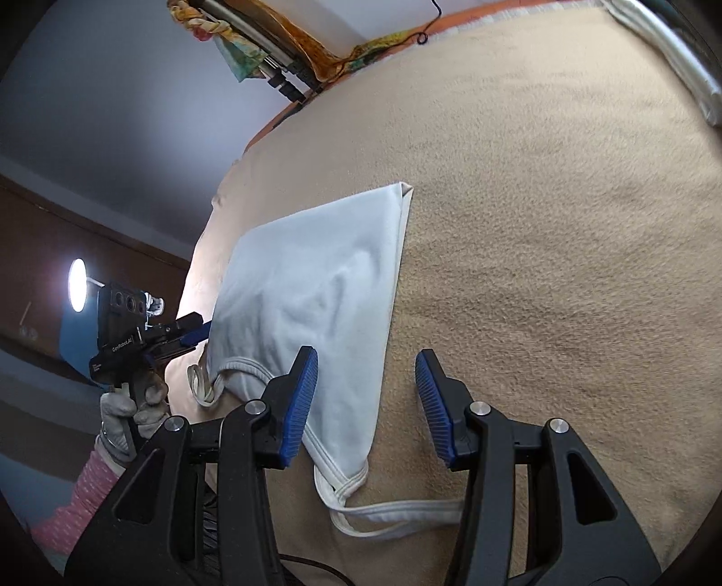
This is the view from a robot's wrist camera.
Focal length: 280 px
Q1. Which one's further back, the surface at x=591, y=220 or the surface at x=337, y=364?
(A) the surface at x=591, y=220
(B) the surface at x=337, y=364
A1. B

Q2. Can you tell how far the surface at x=195, y=74 is from the camera?
(A) 36.8 cm
(B) 21.4 cm
A2. A

Q3. In three-dimensional space, how far apart are the surface at x=273, y=278 and the surface at x=392, y=126?
(A) 16.2 cm
(B) 34.1 cm
A3. A

Q4. how far is the surface at x=369, y=419 from the surface at x=337, y=364 in real life
(A) 1.2 cm
(B) 0.8 cm
(C) 3.5 cm
(D) 2.1 cm
A4. C

Q5. What is the depth value of the surface at x=273, y=278?
(A) 20.8 cm
(B) 36.8 cm
A5. A

Q6. What is the distance between the camera and the surface at x=189, y=207?
(A) 189.9 cm
(B) 99.2 cm
(C) 363.7 cm
A6. B

